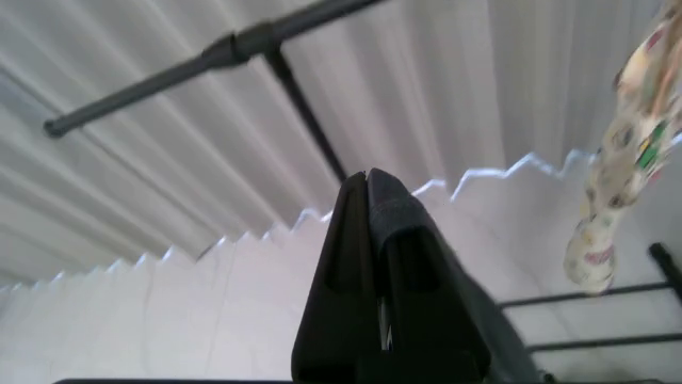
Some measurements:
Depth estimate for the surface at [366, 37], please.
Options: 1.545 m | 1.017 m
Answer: 1.017 m
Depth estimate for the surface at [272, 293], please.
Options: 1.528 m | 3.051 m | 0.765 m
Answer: 1.528 m
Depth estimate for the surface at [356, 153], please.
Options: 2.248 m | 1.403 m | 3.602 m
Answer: 1.403 m
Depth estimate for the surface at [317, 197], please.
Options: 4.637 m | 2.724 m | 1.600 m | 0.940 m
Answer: 1.600 m
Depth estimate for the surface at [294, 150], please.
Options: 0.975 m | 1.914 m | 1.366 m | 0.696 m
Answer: 1.366 m
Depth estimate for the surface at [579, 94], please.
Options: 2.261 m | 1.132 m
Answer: 1.132 m
